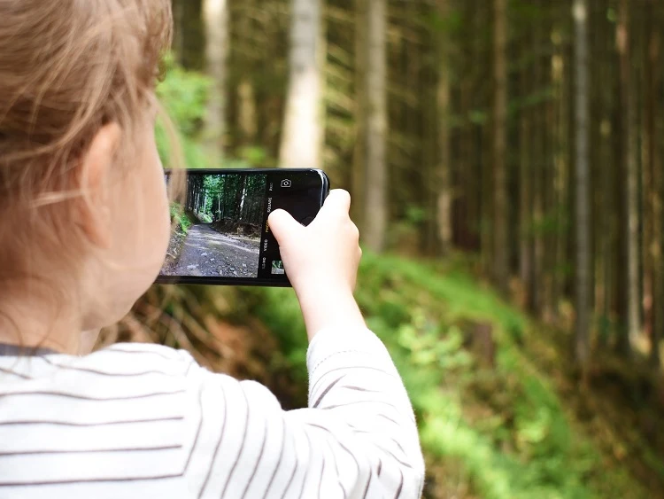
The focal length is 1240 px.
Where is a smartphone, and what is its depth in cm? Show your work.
Pixel: (237, 225)
Edge pixels: (158, 278), (324, 172)
Size in the image = √((324 − 158)² + (278 − 172)²) = 197 px
True size ≈ 11.8 cm
Distance = focal length × true size ÷ size in the image = 1240 × 11.8 ÷ 197 = 74.3 cm
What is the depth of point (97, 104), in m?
0.58
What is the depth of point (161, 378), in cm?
58.3
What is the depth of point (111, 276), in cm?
62.0
